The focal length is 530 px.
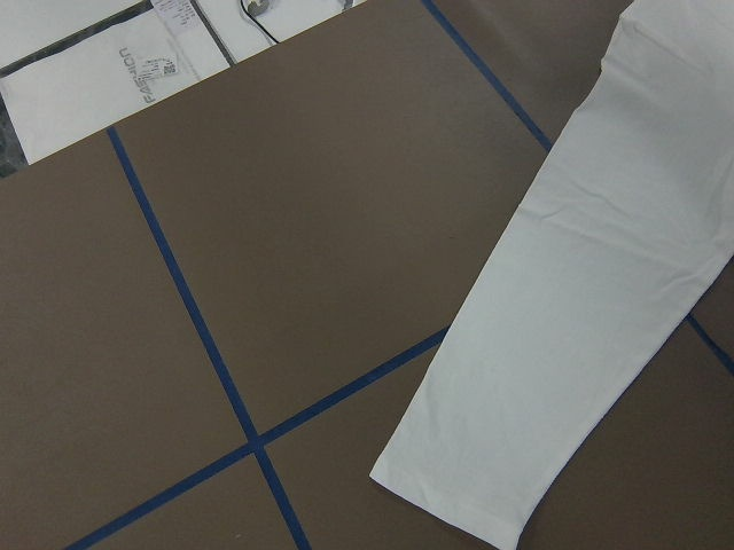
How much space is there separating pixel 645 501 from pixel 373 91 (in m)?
0.48

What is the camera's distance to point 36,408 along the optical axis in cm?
50.1

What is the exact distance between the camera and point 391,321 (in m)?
0.51

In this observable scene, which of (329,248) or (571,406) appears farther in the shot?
(329,248)

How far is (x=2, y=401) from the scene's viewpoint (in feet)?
1.66

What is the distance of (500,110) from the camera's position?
22.86 inches

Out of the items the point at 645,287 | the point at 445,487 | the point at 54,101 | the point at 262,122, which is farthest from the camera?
the point at 54,101

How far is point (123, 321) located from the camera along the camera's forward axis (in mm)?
526

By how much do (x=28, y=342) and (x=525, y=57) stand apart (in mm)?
606

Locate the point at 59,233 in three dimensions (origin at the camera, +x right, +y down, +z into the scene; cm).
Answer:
(-32.7, -4.8, 56.5)

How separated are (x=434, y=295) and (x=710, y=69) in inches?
15.80

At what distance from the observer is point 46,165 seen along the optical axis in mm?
597

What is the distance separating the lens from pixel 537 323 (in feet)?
1.63

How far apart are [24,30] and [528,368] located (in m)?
0.88

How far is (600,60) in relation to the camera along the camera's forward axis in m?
0.59

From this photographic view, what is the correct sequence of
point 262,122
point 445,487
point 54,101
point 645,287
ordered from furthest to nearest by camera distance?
point 54,101 → point 262,122 → point 645,287 → point 445,487

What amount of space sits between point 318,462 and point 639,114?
19.04 inches

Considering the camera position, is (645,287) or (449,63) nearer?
(645,287)

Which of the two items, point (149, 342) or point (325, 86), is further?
point (325, 86)

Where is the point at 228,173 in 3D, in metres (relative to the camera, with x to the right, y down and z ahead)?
(-0.150, -0.113, 0.577)

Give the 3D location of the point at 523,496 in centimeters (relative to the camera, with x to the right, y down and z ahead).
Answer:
(13.0, 18.3, 44.6)

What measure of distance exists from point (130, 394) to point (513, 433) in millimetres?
352

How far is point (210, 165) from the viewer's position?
58.2 cm
